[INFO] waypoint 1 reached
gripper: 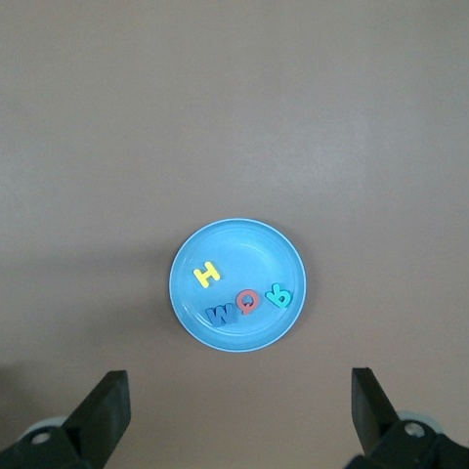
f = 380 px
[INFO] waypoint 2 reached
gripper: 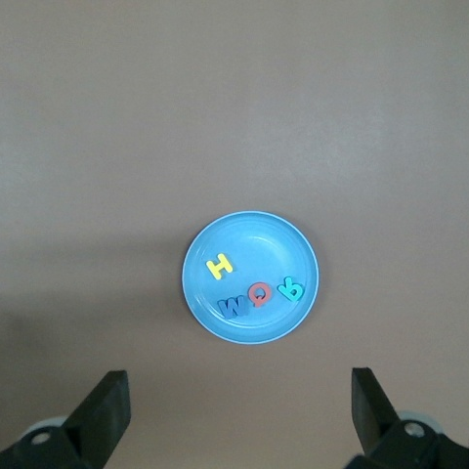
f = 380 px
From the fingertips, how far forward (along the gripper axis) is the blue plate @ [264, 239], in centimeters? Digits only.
39.9
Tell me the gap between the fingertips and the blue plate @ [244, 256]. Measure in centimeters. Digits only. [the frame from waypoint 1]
39.8
